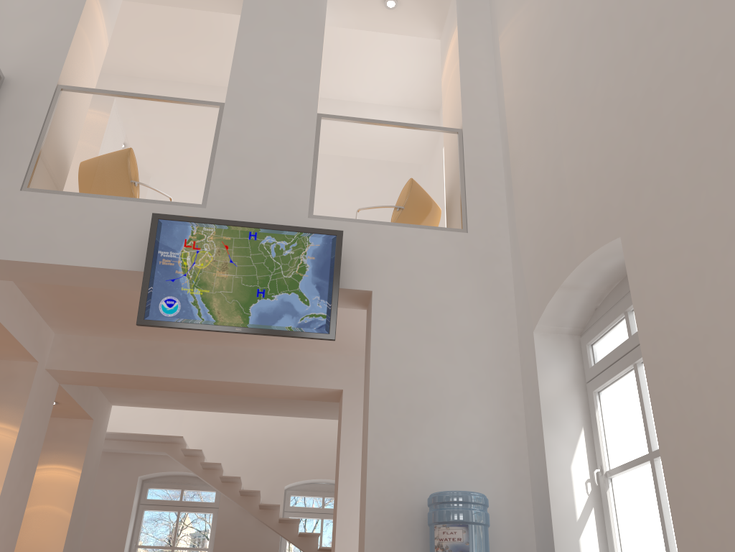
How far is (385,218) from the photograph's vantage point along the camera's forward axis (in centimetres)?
519

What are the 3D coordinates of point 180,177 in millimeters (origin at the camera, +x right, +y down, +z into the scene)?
(-1505, -789, 5124)

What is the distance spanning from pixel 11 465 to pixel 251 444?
473 cm

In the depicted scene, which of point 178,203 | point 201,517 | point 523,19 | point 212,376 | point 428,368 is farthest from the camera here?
point 201,517

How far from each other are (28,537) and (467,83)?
7.32 meters

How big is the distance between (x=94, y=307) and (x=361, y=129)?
10.3 feet

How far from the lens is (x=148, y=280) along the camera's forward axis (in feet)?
14.7

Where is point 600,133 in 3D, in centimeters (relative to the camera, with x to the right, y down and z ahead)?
(136, -83, 371)

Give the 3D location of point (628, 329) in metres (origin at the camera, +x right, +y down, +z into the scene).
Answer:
(1.58, 0.32, 3.86)

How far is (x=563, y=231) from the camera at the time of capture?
413 centimetres

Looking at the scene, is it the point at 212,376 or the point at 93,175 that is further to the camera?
the point at 212,376

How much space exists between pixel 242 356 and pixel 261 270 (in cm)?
266

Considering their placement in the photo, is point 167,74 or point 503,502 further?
point 167,74

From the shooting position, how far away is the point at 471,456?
435 cm

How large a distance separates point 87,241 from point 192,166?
102 centimetres

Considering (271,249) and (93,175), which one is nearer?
(271,249)

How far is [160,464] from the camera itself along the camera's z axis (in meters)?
10.1

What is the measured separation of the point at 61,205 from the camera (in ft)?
15.9

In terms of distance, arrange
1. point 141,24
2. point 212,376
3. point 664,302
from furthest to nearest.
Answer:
point 141,24 → point 212,376 → point 664,302

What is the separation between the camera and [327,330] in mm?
4565

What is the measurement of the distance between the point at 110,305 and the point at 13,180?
1.65 meters

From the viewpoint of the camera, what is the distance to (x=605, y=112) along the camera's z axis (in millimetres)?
3668

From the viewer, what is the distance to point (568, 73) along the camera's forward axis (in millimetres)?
4263
